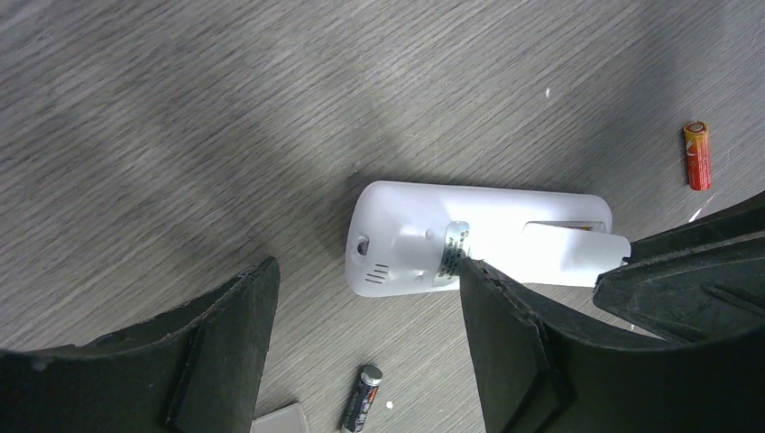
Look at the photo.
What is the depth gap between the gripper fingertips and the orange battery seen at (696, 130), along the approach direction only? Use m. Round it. Around 0.09 m forward.
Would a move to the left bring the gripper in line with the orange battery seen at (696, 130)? no
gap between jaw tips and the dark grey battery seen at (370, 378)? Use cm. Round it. The dark grey battery seen at (370, 378) is 7 cm away.
